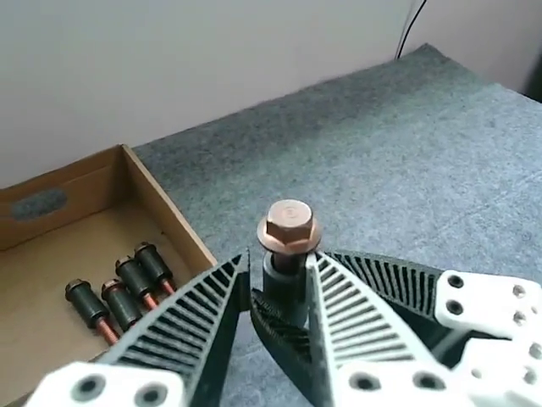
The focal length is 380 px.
A string stretched from pixel <74, 114> to pixel <89, 184> would measure 10.7 cm.
A string stretched from pixel <423, 313> to pixel <439, 249> would measure 25.7 cm.
A string stretched from pixel <82, 91> to pixel <360, 247> would measure 32.4 cm.
Of pixel <423, 313> and pixel <360, 247>, the more distant from the viewpoint is pixel <360, 247>.
The distance between the lens and pixel <74, 114> is 41.2 cm.
